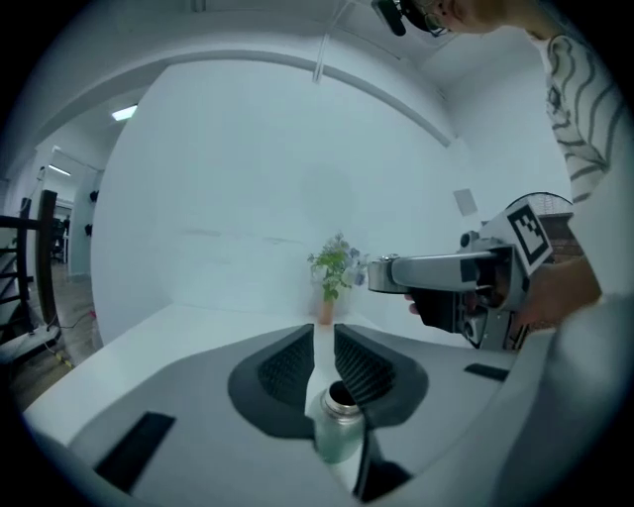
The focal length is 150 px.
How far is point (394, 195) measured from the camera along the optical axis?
73.1cm

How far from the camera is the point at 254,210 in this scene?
532mm

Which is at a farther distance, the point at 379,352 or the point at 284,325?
the point at 284,325

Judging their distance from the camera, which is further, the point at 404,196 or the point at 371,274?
the point at 404,196

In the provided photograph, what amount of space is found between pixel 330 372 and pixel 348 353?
0.942 ft

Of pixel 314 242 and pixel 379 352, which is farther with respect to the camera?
pixel 314 242

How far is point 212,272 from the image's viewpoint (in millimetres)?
489

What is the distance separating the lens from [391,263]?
0.13 m

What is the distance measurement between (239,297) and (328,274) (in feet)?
1.16

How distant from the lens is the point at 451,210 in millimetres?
920

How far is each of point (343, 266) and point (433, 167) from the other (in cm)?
110.8

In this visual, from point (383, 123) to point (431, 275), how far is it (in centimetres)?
109.3

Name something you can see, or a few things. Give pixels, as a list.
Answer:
- bottle (337, 437)

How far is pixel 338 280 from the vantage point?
44.3 centimetres

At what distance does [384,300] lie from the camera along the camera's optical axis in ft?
2.30

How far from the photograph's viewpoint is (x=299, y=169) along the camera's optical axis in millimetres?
579

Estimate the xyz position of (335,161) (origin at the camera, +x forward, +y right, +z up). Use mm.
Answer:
(626, 77, 419)

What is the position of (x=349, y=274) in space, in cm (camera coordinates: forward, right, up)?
(38.4, 8.0, -5.8)
